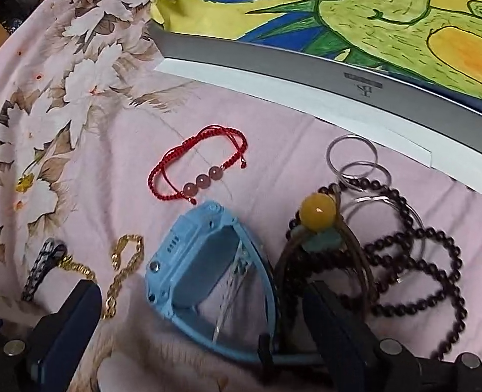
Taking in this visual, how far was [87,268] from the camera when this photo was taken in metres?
0.167

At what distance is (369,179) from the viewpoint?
0.515 feet

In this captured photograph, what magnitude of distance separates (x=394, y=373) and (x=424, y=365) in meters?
0.016

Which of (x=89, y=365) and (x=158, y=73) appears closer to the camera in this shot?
(x=89, y=365)

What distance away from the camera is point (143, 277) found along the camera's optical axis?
0.158m

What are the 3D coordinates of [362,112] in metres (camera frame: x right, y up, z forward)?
(0.077, 0.051, 0.178)

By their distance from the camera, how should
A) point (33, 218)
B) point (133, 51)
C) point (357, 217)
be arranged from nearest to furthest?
point (357, 217), point (33, 218), point (133, 51)

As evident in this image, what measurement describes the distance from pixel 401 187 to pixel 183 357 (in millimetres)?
140

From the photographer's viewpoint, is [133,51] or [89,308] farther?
[133,51]

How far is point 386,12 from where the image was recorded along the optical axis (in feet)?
0.703

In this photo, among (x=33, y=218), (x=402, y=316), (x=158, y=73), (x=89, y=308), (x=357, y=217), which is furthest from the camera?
(x=158, y=73)

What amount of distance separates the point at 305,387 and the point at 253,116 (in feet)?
0.516

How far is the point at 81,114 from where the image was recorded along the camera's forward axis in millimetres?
236

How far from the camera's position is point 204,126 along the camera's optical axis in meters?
0.197

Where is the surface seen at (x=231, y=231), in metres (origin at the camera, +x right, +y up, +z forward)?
(-0.004, -0.015, 0.134)

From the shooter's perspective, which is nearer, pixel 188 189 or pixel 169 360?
pixel 169 360

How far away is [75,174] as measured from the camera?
0.201m

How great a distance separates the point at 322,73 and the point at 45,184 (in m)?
0.213

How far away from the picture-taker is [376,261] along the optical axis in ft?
0.441

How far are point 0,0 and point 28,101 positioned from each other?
1895 millimetres

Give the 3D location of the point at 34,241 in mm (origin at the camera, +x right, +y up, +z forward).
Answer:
(-143, -32, 180)

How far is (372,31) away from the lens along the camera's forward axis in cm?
20.6

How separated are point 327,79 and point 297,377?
6.45 inches
